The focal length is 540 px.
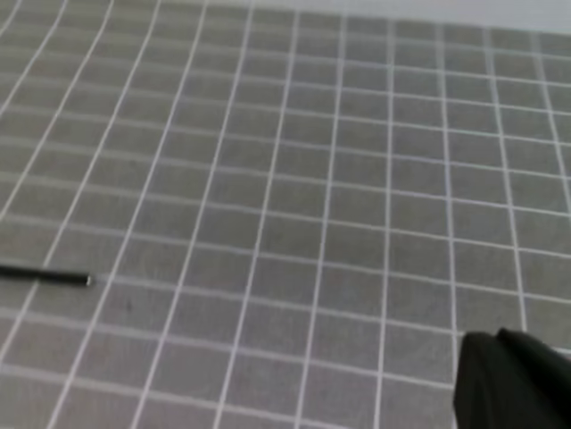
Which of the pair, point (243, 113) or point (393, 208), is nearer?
point (393, 208)

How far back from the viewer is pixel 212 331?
1.218 ft

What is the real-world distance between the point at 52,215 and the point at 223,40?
0.822 ft

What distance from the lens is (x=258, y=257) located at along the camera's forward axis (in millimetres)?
406

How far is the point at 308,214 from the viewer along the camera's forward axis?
1.410 ft

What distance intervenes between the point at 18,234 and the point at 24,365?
107 millimetres

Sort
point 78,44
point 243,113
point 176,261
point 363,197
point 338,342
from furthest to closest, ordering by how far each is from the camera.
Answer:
point 78,44
point 243,113
point 363,197
point 176,261
point 338,342

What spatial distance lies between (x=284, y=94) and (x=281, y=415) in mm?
295

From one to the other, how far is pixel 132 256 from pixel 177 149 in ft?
0.364

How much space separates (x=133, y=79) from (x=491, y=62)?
13.70 inches

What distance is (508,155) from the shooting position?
47.1 cm

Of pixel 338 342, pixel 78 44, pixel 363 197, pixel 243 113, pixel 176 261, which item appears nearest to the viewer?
pixel 338 342

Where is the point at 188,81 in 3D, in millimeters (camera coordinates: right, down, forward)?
(-83, -140, 514)

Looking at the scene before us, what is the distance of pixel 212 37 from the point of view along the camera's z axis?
552 mm

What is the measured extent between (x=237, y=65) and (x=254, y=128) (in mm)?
85

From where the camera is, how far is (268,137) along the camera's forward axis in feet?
1.565

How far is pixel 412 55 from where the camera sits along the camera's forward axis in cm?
54.4

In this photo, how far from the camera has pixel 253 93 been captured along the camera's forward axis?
0.508 m

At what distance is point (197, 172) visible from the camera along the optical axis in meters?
0.452

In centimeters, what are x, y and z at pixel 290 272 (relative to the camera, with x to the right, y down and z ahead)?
(1.0, 3.1, 40.0)

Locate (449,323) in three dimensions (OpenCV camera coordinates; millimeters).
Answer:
(121, 65, 381)

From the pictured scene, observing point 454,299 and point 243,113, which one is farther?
point 243,113

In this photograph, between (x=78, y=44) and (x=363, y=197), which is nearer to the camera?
(x=363, y=197)
